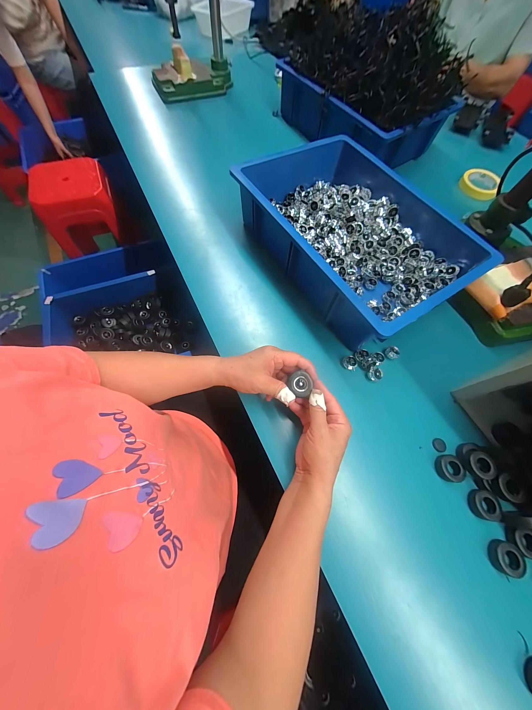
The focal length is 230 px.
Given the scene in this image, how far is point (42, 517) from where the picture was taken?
14.3 cm

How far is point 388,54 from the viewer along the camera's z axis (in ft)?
1.81

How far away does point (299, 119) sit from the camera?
2.582 feet

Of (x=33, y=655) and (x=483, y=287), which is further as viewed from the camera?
(x=483, y=287)

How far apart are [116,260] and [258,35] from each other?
1.36 m

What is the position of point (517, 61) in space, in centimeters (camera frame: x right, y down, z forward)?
(102.3, -119.5, 92.7)

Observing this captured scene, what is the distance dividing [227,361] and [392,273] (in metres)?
0.41

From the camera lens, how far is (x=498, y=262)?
0.42 meters

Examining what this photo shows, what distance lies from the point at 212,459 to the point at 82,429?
26.2 cm

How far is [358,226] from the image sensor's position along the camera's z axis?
0.51 m

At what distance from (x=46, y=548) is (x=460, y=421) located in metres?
0.55

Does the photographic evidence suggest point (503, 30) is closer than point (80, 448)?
No

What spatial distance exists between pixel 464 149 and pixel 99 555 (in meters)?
1.34

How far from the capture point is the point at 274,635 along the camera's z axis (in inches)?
8.73

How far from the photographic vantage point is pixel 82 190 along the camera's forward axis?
41.70 inches

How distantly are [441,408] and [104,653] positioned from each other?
505 millimetres

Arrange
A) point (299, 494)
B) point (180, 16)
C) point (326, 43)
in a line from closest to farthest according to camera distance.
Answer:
point (299, 494) < point (326, 43) < point (180, 16)

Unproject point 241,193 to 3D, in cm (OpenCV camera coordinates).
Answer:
(-5.1, -34.1, 48.2)

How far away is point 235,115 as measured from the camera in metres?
0.87

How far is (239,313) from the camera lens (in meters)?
0.45

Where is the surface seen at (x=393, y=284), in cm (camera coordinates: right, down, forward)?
(27.5, -15.2, 49.1)

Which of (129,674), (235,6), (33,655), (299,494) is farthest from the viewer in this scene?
(235,6)

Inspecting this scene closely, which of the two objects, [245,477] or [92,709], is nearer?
[92,709]
